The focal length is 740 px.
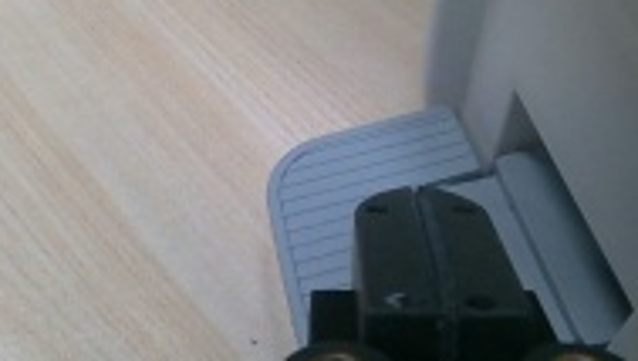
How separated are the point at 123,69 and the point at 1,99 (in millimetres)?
25

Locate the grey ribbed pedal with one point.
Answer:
(342, 197)

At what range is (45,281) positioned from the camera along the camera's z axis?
0.416ft

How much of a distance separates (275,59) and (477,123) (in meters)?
0.06

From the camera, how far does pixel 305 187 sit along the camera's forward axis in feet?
0.36

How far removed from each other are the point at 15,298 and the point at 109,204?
24mm

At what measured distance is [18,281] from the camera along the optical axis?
0.13m

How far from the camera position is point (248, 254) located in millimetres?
132

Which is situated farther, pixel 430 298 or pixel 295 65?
pixel 295 65

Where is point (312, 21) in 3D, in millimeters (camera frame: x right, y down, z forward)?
(-1, -37, 174)

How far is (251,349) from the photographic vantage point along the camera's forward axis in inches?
4.75

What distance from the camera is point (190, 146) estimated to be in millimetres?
147

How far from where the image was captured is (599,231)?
7.9 centimetres

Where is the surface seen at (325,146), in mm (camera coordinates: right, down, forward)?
(1, -5, 117)

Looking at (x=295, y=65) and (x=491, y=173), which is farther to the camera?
(x=295, y=65)

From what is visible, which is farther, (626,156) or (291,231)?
(291,231)

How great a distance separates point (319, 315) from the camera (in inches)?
3.34

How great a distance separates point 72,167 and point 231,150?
3.1 centimetres
